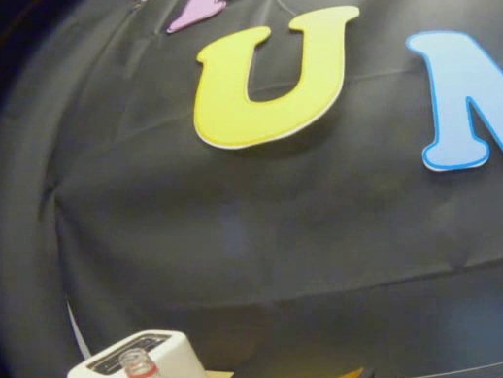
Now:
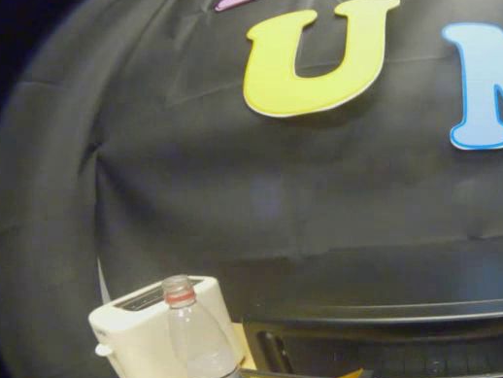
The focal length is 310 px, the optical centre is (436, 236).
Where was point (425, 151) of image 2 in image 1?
[396, 174]
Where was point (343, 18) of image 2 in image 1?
[298, 34]
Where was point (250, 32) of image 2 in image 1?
[200, 54]
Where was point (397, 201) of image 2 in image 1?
[371, 233]
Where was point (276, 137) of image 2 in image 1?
[235, 169]
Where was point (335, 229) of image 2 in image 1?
[307, 268]
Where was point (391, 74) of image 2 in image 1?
[354, 92]
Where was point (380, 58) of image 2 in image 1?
[340, 75]
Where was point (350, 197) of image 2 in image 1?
[319, 232]
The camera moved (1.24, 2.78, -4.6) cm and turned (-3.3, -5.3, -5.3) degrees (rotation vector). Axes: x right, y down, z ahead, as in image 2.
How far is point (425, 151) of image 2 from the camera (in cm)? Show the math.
Same point in image 1: (396, 174)
Lens distortion: too large to triangulate
Depth by eye: about 52.5 cm
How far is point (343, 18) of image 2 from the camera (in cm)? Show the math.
Same point in image 1: (298, 34)
Lens distortion: too large to triangulate
Depth by eye: about 48.5 cm
